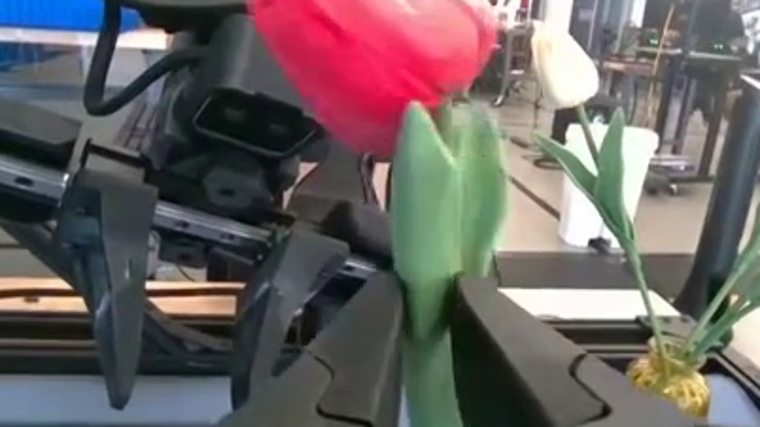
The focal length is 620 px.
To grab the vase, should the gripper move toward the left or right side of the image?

Right

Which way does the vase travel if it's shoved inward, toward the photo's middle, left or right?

Left

